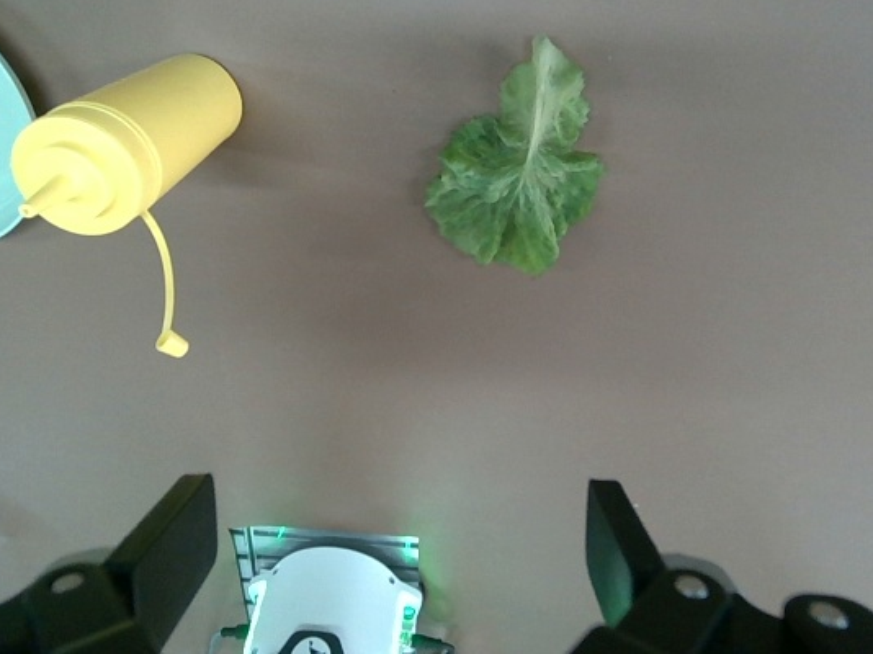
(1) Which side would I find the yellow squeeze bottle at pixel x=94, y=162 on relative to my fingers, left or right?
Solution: left
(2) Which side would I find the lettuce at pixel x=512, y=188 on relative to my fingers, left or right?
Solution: right
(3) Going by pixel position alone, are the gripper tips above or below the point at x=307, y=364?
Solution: below
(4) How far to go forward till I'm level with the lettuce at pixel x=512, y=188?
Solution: about 300 mm
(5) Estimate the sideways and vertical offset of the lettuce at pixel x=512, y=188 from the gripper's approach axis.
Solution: 59 mm to the right; 80 mm up
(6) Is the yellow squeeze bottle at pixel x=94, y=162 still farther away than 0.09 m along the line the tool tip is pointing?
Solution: yes
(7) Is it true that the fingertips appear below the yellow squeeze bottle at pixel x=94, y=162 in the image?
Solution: yes
